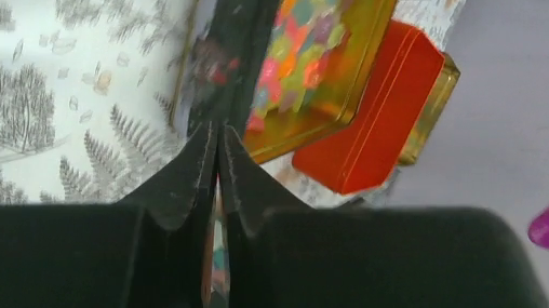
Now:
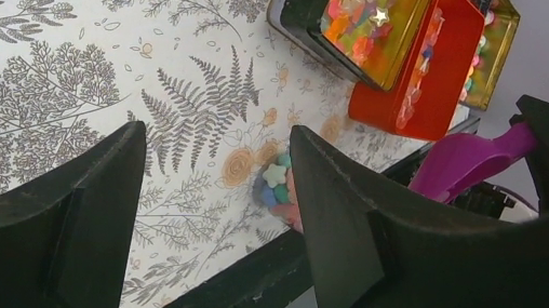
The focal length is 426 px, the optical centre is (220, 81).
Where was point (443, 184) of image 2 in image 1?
hidden
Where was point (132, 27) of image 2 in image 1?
[90, 52]
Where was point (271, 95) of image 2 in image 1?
hidden
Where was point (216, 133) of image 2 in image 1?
hidden
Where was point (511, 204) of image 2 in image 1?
hidden
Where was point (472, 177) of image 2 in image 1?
hidden
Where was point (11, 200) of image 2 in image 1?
on the gripper
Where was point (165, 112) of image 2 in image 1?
[110, 163]
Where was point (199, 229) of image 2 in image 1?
hidden
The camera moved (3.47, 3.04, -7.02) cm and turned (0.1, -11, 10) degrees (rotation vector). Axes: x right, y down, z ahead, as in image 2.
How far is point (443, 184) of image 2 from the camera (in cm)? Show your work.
Same point in image 1: hidden, so can't triangulate
Depth by eye ≈ 33.8 cm
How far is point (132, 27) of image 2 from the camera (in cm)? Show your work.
Same point in image 1: (90, 52)
Lens distortion: small
Without the rotation = (90, 52) rotated by (-0.1, 11, -10) degrees = (172, 69)
Shift in y = 69 - 27 = 42 px
Pixels from centre = 69 - 81 = -12 px
Depth = (focal length × move down - pixels from centre × move ahead) / shift = (426 × 3.04 - (-12) × (-7.02)) / 42 = (1295.04 - 84.24) / 42 = 1210.8 / 42 = 28.8 cm
